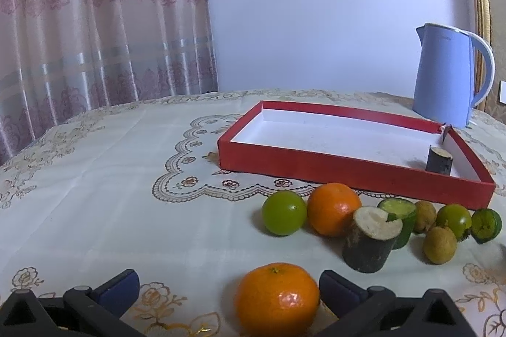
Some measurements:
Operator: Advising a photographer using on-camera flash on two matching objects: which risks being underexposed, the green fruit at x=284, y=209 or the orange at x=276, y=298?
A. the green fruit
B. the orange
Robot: A. the green fruit
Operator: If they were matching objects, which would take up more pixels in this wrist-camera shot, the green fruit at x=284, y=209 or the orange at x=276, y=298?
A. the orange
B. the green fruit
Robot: A. the orange
